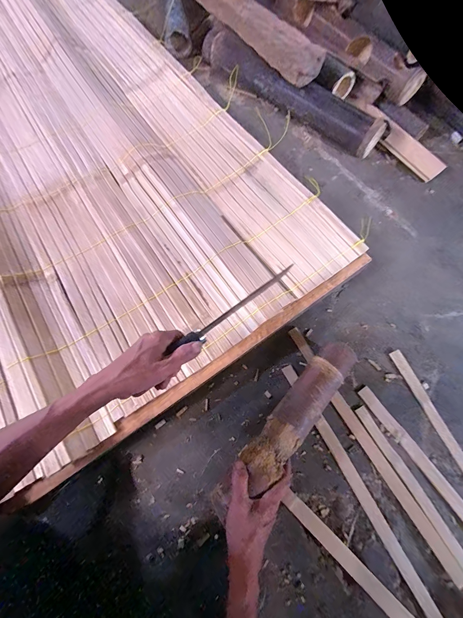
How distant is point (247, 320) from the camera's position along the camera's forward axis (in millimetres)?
542

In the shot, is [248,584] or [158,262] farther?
[158,262]

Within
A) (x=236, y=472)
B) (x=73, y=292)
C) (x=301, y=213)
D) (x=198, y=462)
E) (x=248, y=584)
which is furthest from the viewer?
(x=301, y=213)

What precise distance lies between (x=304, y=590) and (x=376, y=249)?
65.8 cm

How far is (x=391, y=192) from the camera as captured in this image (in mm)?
728

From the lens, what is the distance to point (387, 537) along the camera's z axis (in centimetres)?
48.5

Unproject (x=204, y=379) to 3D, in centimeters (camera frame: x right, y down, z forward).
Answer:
(-4.9, 13.0, 51.9)

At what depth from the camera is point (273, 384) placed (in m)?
0.56

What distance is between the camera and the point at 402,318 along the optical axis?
613 millimetres

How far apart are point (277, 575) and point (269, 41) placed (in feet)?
3.73

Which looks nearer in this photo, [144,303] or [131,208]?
[144,303]

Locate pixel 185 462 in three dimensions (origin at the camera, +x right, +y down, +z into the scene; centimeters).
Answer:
(-8.4, 27.8, 51.0)

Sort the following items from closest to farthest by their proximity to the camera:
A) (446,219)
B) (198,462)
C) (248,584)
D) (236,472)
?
(248,584), (236,472), (198,462), (446,219)

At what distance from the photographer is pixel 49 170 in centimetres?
68.1

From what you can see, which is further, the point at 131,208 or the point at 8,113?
the point at 8,113

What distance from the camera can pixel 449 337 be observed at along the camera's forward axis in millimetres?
605

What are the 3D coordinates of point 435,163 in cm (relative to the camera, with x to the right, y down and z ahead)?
(53.8, -38.2, 74.1)

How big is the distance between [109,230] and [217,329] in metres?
0.33

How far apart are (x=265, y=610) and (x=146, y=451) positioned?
303 millimetres

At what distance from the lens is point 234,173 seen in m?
0.68

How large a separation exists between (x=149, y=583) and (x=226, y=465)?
0.20 meters

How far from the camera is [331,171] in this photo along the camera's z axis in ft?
2.42

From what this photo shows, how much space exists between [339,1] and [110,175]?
777mm
